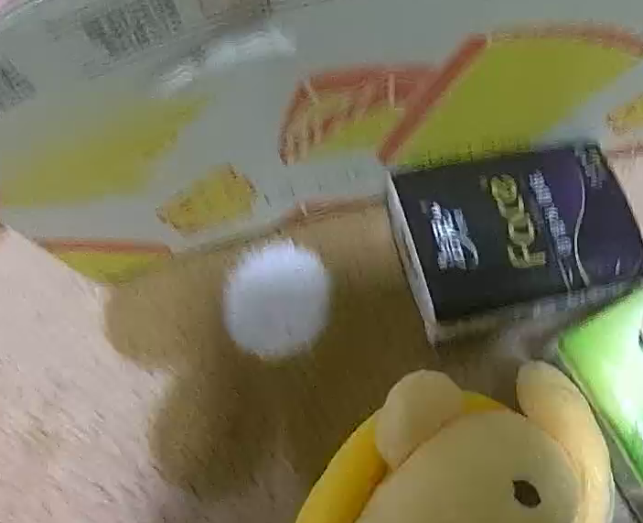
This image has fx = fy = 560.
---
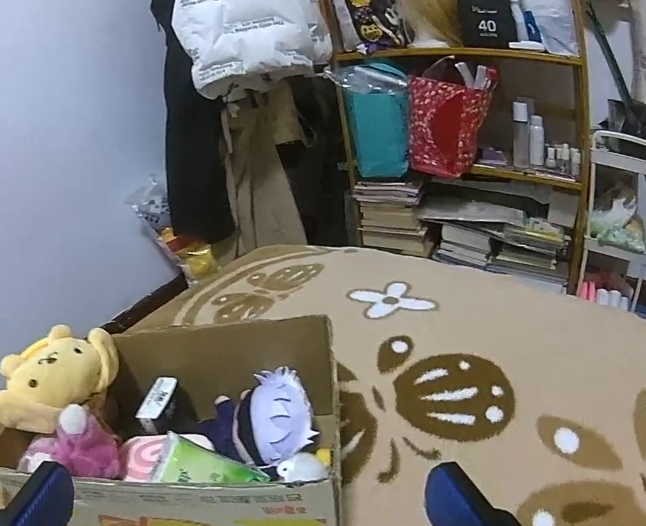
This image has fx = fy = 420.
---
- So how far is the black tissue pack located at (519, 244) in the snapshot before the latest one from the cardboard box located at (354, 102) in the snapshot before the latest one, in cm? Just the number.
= 5.4
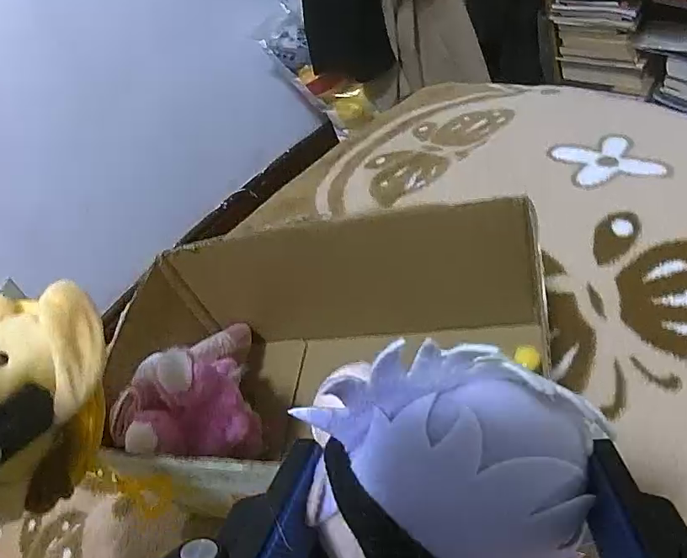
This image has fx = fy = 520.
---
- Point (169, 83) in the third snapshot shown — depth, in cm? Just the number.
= 110.2
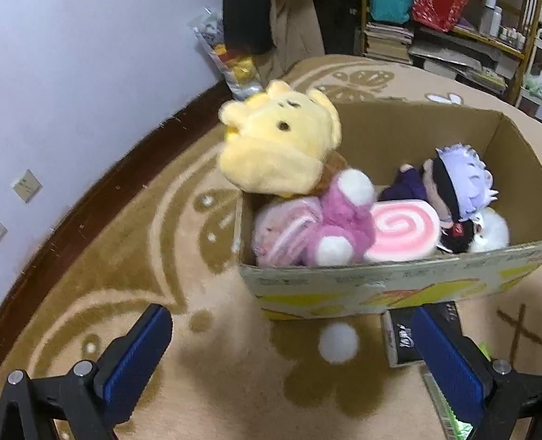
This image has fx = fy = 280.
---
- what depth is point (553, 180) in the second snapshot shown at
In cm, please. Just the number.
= 96.1
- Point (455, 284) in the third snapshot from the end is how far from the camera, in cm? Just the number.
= 54.2
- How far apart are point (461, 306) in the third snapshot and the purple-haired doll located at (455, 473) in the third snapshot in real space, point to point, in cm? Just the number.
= 23.3
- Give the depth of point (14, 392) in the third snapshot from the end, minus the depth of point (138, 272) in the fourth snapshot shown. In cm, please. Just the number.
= -5.9
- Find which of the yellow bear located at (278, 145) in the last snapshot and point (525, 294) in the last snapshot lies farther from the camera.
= point (525, 294) in the last snapshot
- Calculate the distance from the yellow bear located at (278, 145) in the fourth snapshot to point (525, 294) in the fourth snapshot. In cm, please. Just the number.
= 28.2
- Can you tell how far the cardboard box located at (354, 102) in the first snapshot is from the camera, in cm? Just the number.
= 12.4
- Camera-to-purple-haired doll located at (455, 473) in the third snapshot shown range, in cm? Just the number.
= 9.3
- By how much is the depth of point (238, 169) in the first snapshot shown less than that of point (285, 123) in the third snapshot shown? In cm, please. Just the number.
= 121.3
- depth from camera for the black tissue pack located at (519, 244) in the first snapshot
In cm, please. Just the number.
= 13.7
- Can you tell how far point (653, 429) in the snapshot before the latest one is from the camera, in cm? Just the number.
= 24.5
